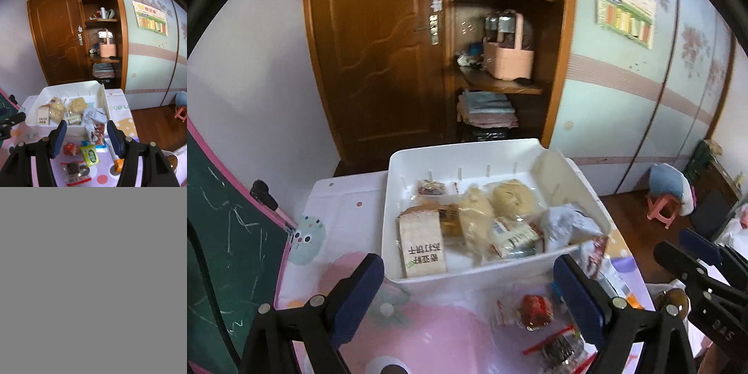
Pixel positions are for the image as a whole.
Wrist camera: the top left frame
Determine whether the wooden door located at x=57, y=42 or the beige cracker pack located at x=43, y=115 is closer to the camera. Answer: the beige cracker pack
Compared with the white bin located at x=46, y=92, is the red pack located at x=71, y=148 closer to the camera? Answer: yes
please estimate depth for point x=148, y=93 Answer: 98.6 centimetres
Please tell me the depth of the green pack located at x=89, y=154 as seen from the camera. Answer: 21.1 centimetres
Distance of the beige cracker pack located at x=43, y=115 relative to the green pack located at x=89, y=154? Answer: 24.7 centimetres
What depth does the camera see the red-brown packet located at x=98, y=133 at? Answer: 22.6 centimetres
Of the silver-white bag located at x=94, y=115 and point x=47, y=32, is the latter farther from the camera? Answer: yes
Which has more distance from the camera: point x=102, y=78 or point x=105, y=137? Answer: point x=102, y=78
